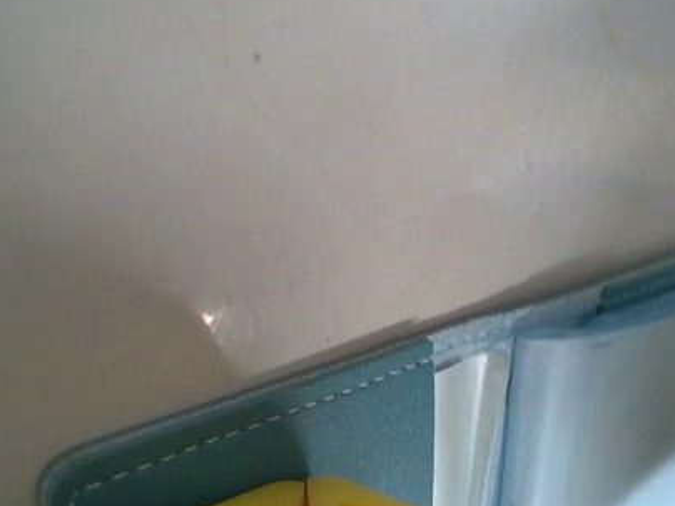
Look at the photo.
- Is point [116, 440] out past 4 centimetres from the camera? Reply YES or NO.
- YES
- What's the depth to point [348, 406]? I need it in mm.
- 95 millimetres
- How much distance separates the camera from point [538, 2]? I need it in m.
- 0.105 metres
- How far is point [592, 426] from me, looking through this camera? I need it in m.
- 0.122 metres
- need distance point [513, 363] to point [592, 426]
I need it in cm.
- 2.0 centimetres
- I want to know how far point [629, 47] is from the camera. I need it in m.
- 0.122 metres
